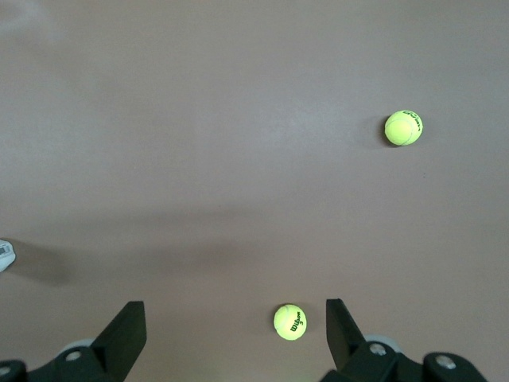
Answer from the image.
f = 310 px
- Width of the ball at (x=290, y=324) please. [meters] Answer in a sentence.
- The breadth of the ball at (x=290, y=324) is about 0.066 meters.
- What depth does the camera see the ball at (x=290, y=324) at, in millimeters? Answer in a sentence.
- Along the camera's viewing axis, the ball at (x=290, y=324) is 613 millimeters out.
